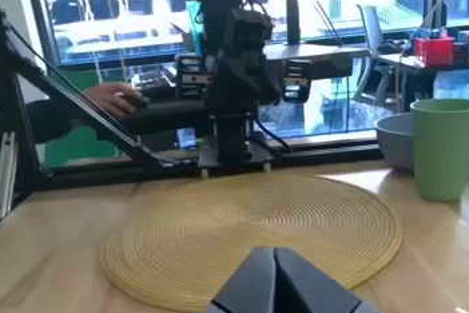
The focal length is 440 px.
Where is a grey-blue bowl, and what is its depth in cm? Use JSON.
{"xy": [396, 123], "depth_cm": 70.1}
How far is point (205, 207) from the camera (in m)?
0.610
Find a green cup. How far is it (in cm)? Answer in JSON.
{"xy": [446, 117], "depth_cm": 52.2}
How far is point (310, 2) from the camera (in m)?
3.391
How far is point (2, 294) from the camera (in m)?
0.446
